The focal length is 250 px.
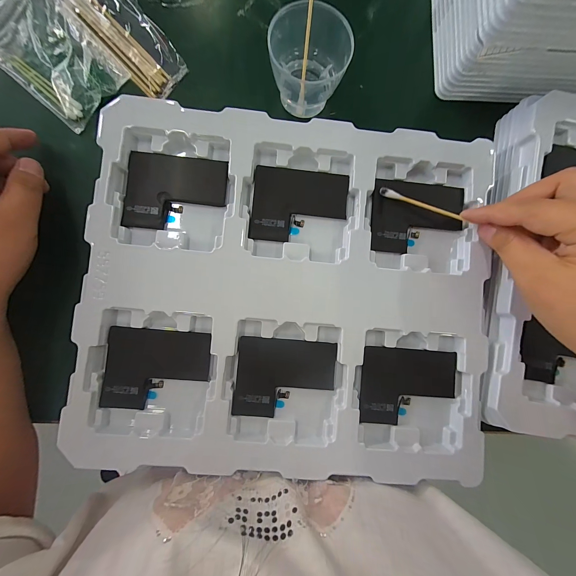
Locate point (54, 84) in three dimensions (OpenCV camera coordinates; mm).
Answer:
(-200, -174, 213)

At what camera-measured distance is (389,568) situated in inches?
5.32

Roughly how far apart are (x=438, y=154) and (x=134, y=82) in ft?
0.875

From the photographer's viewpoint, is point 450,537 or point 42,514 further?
point 42,514

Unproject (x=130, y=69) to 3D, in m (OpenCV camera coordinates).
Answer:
(-0.136, -0.189, 0.215)

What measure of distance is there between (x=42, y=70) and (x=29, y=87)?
0.064ft

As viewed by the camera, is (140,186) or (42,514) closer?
(140,186)

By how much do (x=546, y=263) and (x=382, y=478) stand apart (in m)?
0.185

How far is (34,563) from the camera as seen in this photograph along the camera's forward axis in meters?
0.131

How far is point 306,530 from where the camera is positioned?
0.480 ft

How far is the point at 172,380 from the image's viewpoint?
0.197m

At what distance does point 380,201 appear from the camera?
206 millimetres

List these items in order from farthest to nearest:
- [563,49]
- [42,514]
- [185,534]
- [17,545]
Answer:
[42,514] > [563,49] > [17,545] > [185,534]

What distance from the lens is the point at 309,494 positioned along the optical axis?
0.582 feet

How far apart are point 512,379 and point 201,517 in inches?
9.45

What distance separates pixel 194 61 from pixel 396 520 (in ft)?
1.275

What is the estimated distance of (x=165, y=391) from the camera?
0.195 meters

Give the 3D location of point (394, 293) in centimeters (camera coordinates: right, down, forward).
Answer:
(8.4, 0.4, 19.6)

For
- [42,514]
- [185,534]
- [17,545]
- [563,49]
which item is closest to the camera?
[185,534]

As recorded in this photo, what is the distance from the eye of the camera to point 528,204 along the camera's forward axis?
6.15 inches

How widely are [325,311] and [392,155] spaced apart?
139 mm

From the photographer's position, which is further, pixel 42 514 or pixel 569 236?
pixel 42 514

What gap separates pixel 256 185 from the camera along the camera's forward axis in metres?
0.203
